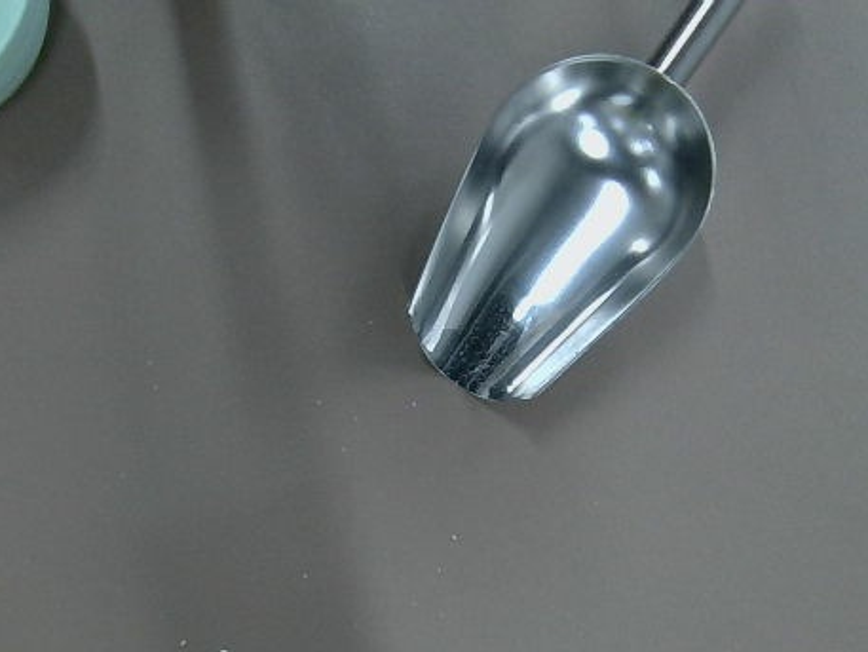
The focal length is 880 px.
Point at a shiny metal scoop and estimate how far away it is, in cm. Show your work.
Position in the image: (584, 194)
Edge pixels: (484, 135), (689, 238)
Span in the image = √((689 - 484)² + (238 - 135)²) = 229 px
Physical span ≈ 9.6 cm
Depth = focal length × physical span / span in the image = 880 × 9.6 / 229 = 36.9 cm
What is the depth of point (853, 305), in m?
0.385
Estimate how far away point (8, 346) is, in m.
0.420
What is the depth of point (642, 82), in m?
0.359
